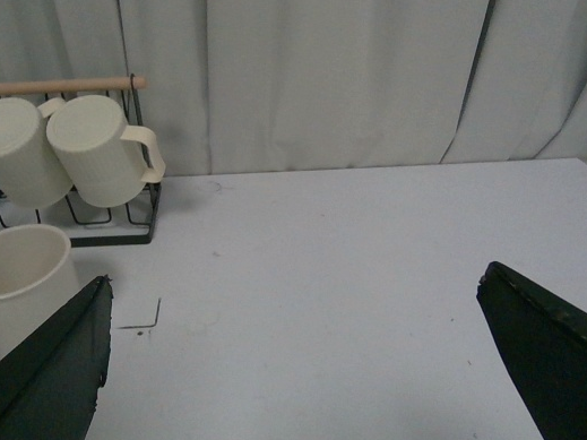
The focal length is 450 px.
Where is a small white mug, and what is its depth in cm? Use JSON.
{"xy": [3, 135], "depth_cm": 42.6}
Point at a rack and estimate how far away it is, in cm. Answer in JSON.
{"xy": [121, 227], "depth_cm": 54.3}
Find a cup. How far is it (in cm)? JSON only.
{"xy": [13, 278], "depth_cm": 41.6}
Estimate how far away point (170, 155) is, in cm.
63.6
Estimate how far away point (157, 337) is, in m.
0.410
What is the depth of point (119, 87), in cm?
49.3
